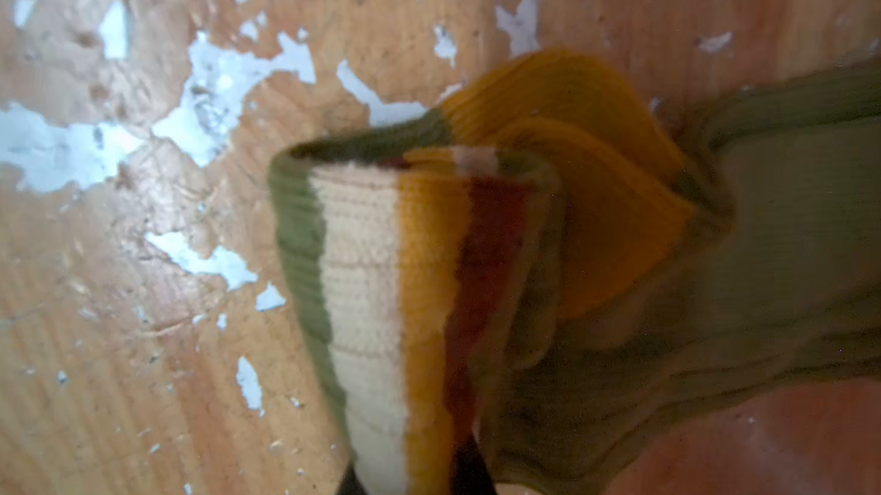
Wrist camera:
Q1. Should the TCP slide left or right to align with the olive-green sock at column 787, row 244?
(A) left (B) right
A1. B

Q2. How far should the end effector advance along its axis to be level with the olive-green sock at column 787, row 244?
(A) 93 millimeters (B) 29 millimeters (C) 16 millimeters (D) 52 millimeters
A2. B

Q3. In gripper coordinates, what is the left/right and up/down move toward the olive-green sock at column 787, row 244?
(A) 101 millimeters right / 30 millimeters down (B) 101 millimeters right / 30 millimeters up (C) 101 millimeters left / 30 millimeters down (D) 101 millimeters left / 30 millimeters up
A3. B

